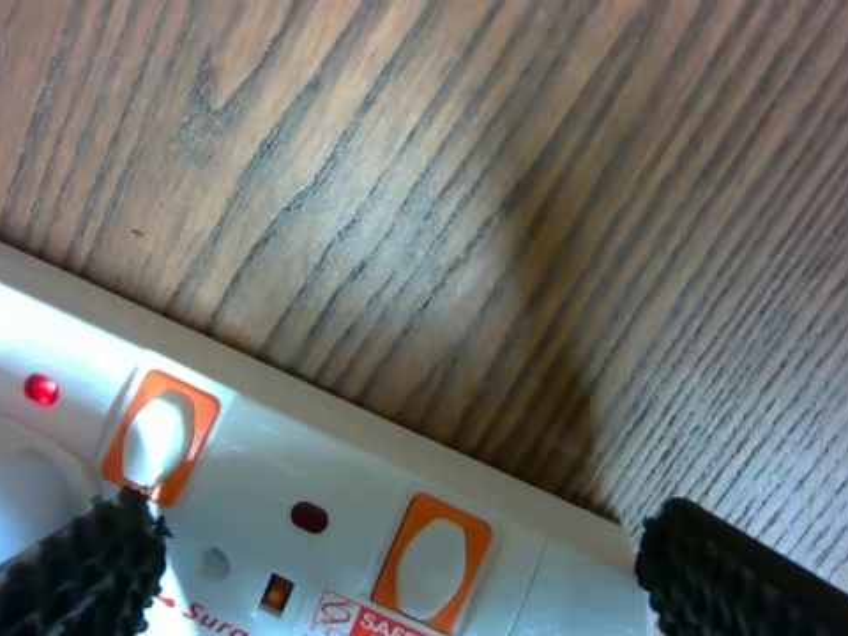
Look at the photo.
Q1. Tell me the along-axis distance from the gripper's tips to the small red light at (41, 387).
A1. 17 mm

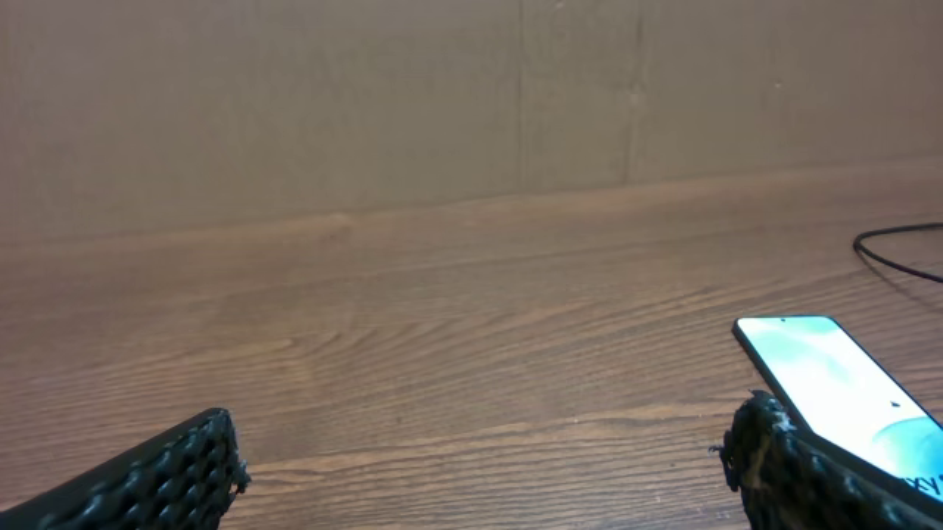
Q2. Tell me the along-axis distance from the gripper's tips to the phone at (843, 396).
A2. 163 mm

